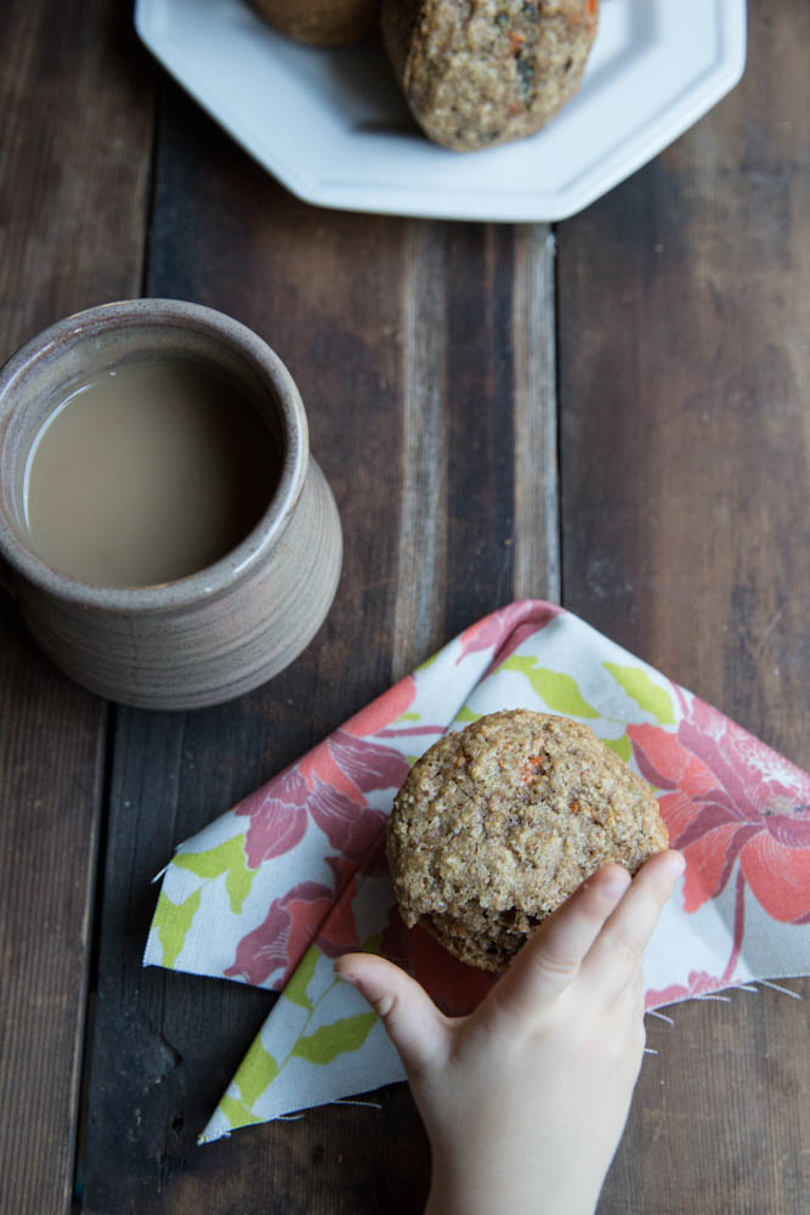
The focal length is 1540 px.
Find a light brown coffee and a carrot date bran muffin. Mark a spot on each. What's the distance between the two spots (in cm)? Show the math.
Light brown coffee: pixel (148, 475), depth ≈ 39.4 cm
Carrot date bran muffin: pixel (511, 829), depth ≈ 38.4 cm
Difference in the image plane ≈ 12.8 cm
Depth difference = 39.4 − 38.4 = 1.0 cm
Distance = √(difference in the image plane² + depth difference²) = √(12.8² + 1.0²) = 12.8 cm
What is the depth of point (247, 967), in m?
0.420
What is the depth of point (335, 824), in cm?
42.8
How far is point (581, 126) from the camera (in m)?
0.455
